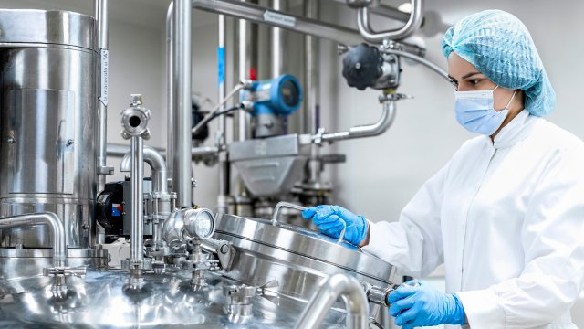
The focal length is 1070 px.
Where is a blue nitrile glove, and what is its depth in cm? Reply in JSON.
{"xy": [336, 222], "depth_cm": 312.5}
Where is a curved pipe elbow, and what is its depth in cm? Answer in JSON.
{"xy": [365, 129], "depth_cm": 444.5}
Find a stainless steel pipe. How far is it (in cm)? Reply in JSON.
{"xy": [223, 121], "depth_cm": 482.0}
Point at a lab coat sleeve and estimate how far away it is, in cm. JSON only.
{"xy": [413, 232], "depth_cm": 333.0}
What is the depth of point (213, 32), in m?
5.110
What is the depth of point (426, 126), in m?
4.548
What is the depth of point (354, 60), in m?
4.253
